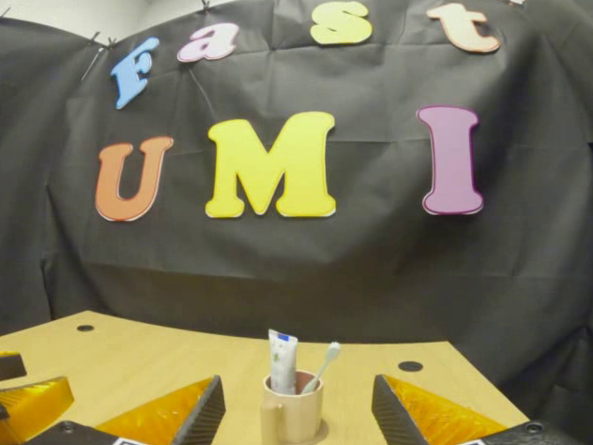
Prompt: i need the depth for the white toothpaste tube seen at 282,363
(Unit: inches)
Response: Approximately 12.4in.

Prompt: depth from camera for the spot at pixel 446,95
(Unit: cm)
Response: Roughly 66.1cm from the viewpoint.

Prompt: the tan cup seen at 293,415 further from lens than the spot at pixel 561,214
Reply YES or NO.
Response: NO

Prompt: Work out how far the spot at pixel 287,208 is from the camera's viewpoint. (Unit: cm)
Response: 77.3cm from the camera.

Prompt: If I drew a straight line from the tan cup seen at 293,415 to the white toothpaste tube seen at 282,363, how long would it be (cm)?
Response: Around 7.8cm, point to point.

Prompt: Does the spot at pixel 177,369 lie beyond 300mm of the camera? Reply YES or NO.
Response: YES

